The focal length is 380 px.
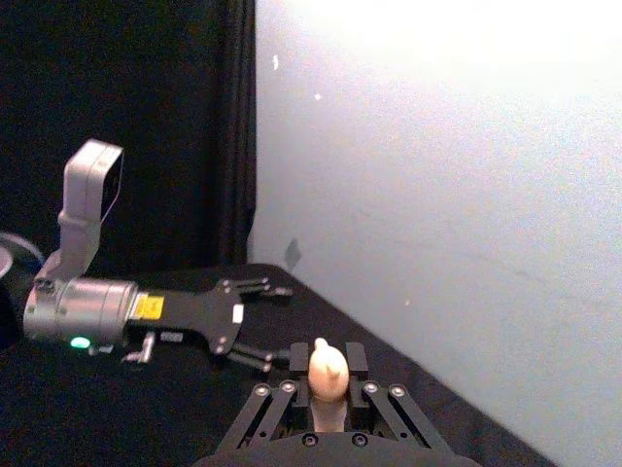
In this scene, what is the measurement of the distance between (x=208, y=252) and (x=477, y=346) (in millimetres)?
739

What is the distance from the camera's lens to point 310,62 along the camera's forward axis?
73.7 cm

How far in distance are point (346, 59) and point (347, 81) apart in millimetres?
36

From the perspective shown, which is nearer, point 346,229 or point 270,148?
point 346,229

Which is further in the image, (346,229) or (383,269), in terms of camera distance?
(346,229)

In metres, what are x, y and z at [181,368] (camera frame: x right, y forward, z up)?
(-0.166, 0.493, -0.174)

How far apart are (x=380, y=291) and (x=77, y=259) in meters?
0.44

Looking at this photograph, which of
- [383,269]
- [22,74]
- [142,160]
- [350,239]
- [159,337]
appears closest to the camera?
[159,337]

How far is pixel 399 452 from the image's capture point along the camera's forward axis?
0.307 feet

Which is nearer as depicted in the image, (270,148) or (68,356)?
(68,356)

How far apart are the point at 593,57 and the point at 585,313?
237 millimetres

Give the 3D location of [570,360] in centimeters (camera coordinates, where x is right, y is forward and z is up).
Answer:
(26.1, 37.7, -12.6)

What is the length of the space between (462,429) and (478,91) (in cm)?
38.3

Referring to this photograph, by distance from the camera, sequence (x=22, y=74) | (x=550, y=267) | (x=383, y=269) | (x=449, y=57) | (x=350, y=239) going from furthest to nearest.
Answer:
(x=22, y=74), (x=350, y=239), (x=383, y=269), (x=449, y=57), (x=550, y=267)

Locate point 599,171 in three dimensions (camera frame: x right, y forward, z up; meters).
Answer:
(0.265, 0.347, 0.057)

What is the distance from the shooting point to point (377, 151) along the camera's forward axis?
0.60 m

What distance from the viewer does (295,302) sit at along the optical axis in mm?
718

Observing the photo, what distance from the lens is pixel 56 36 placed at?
0.76 meters

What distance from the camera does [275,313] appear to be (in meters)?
0.67

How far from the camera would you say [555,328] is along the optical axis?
0.39 m

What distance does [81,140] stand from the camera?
81.5 centimetres

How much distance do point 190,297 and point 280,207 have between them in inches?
21.31

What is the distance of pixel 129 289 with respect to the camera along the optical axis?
0.34 meters
